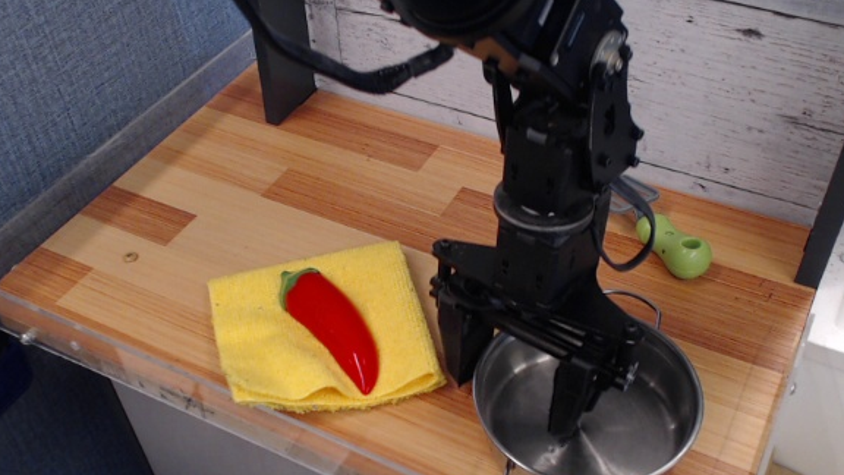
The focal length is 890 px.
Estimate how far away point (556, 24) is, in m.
0.275
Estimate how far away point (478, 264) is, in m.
0.390
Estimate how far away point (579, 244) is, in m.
0.365
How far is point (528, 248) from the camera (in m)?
0.355
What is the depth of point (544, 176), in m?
0.332
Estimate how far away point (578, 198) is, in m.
0.344
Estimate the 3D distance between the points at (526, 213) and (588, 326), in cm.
5.5
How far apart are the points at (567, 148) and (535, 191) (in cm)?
2.5
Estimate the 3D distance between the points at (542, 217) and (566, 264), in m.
0.031
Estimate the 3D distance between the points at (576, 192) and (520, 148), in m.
0.028
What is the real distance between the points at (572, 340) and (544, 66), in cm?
14.4
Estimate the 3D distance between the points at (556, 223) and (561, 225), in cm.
0.2
